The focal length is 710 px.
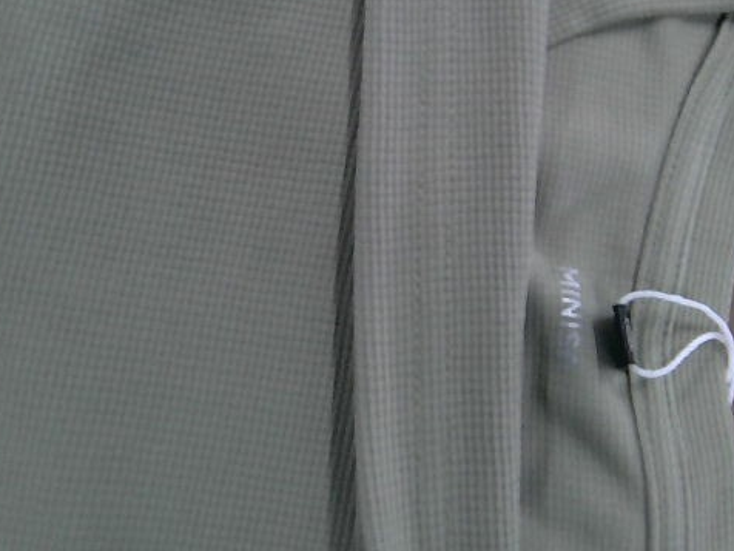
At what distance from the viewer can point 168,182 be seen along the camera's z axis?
16.6 cm

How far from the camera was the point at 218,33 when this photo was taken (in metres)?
0.168

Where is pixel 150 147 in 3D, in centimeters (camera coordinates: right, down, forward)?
(-5.1, -3.0, 16.5)

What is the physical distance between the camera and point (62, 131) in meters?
0.163

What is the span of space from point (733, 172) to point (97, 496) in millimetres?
173

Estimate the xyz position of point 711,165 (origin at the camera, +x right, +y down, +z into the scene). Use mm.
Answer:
(88, -28, 183)

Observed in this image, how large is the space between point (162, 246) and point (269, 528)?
0.228 feet

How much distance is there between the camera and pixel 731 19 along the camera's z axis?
0.606ft

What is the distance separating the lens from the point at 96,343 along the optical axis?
162 mm

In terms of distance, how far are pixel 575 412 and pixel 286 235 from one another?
3.19 inches

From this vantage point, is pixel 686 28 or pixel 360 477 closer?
pixel 360 477

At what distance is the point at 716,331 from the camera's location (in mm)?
178

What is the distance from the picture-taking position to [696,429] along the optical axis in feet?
0.577

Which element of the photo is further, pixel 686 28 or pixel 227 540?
pixel 686 28

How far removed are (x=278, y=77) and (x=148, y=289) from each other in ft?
0.193

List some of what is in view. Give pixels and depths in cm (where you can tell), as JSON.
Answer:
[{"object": "neckline", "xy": [694, 193], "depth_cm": 18.1}, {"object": "narrow folded band", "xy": [434, 270]}]

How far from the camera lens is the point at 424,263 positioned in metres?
0.169
